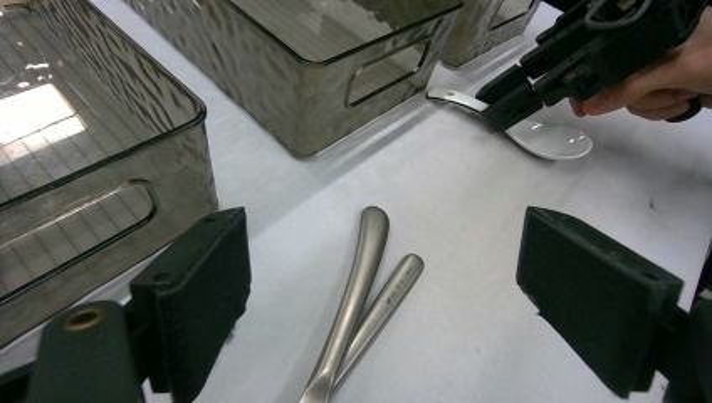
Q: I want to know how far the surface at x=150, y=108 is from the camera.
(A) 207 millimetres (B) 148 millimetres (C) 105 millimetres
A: A
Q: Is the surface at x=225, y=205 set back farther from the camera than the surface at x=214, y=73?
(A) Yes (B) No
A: B
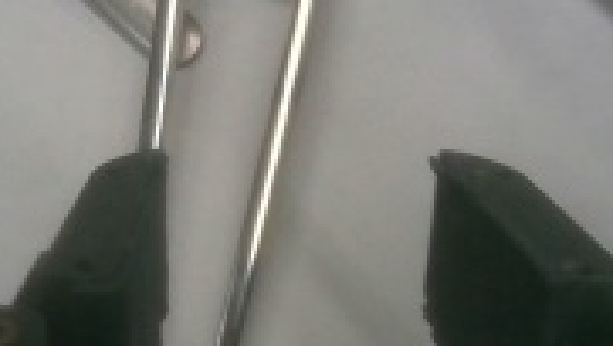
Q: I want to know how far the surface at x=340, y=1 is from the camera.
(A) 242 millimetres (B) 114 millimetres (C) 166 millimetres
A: C
